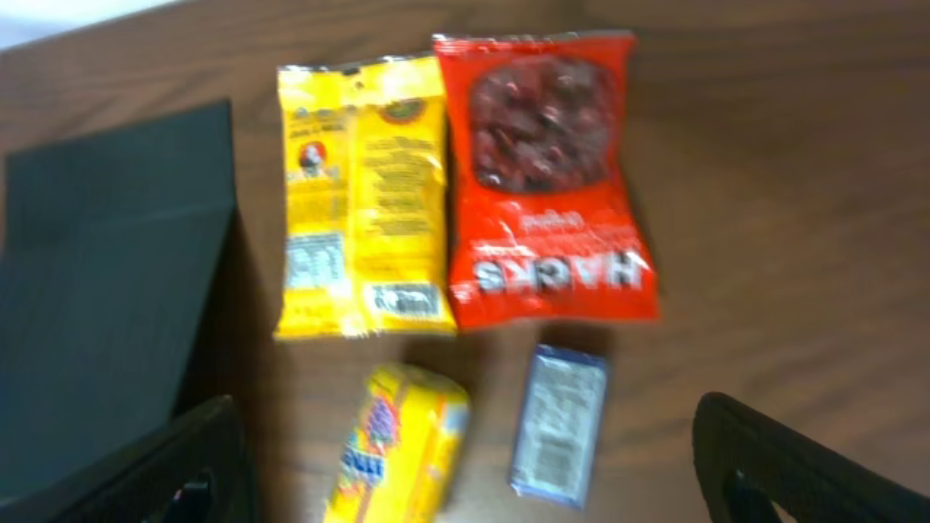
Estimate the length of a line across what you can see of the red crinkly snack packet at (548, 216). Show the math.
Real span ≈ 15.3 cm
Edges: (537, 38), (555, 315)
Span in the image = √((555 − 537)² + (315 − 38)²) = 278 px
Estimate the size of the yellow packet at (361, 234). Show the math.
Real span ≈ 16.8 cm
Edges: (355, 65), (365, 332)
Span in the image = √((365 − 355)² + (332 − 65)²) = 267 px
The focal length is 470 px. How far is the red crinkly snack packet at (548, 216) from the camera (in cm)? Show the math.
Depth = focal length × real span / span in the image = 470 × 15.3 / 278 = 25.9 cm
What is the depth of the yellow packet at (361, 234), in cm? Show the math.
Depth = focal length × real span / span in the image = 470 × 16.8 / 267 = 29.6 cm
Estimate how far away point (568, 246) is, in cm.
24.9
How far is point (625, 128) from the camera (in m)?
0.28
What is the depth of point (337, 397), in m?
0.29
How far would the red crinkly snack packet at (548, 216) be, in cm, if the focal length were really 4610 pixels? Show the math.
Depth = focal length × real span / span in the image = 4610 × 15.3 / 278 = 253.7 cm
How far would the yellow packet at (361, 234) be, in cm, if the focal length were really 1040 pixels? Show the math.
Depth = focal length × real span / span in the image = 1040 × 16.8 / 267 = 65.4 cm
